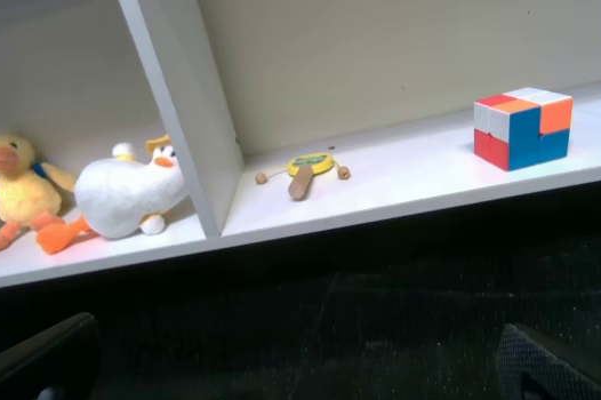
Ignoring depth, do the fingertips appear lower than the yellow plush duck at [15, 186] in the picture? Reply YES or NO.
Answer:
YES
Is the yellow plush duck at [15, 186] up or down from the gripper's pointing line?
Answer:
Down
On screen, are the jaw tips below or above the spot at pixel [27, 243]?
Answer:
Below
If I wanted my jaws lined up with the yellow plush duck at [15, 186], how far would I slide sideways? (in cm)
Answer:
Left 30.6 centimeters
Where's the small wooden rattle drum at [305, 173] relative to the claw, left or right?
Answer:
Right
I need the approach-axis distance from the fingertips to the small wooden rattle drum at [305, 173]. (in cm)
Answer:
27.6 centimeters
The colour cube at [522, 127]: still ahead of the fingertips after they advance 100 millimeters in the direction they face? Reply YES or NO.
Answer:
YES
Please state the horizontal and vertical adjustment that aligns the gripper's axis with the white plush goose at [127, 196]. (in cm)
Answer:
Left 14.2 centimeters, down 7.6 centimeters
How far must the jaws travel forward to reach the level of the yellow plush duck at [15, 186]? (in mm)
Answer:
305 millimeters
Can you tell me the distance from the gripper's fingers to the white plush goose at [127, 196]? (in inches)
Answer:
11.0 inches
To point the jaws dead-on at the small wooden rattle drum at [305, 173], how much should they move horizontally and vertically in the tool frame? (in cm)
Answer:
Right 2.1 centimeters, down 7.3 centimeters
